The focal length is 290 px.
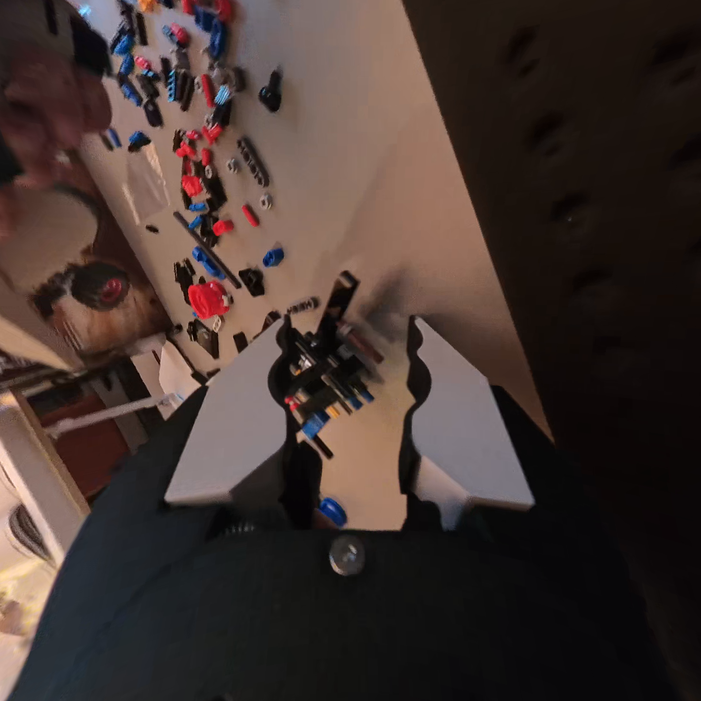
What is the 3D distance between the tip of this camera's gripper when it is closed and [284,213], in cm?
8.4

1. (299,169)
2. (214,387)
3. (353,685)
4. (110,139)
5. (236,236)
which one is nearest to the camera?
(353,685)

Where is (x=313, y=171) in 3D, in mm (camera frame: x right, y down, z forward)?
(-20, -95, 156)

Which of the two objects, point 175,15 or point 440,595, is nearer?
point 440,595

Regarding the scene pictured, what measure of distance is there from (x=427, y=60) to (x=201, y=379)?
36.3 cm

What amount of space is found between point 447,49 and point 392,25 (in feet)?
0.12

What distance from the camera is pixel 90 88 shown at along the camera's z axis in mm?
127

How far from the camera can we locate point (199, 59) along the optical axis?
174mm

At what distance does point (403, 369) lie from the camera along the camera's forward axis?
0.17 meters

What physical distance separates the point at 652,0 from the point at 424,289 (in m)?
0.10

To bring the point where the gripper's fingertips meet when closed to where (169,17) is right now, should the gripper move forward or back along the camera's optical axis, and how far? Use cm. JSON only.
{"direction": "forward", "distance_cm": 2.4}

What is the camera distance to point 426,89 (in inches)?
4.38

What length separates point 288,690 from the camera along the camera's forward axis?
0.120 ft

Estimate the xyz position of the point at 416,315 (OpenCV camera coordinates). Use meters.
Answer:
(0.034, -0.018, 0.151)

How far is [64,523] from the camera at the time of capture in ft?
0.92

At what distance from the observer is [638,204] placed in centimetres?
7.6

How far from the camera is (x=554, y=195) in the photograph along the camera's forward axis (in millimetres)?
86

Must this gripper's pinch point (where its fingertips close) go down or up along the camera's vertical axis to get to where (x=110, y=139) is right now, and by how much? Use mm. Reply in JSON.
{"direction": "up", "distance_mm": 186}

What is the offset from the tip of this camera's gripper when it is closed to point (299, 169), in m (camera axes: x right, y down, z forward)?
(-0.028, -0.083, 0.009)

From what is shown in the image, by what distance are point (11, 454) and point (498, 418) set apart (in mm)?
429

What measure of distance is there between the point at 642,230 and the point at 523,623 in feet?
0.31

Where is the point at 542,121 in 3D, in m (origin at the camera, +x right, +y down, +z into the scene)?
(0.053, -0.063, 0.081)

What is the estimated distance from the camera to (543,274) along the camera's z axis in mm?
96

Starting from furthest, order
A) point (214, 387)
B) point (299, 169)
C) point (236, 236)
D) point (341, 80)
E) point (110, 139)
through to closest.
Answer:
point (110, 139) > point (236, 236) > point (299, 169) > point (341, 80) > point (214, 387)

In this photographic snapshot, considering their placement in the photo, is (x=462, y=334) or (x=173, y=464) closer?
(x=173, y=464)

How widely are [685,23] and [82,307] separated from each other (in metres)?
0.43
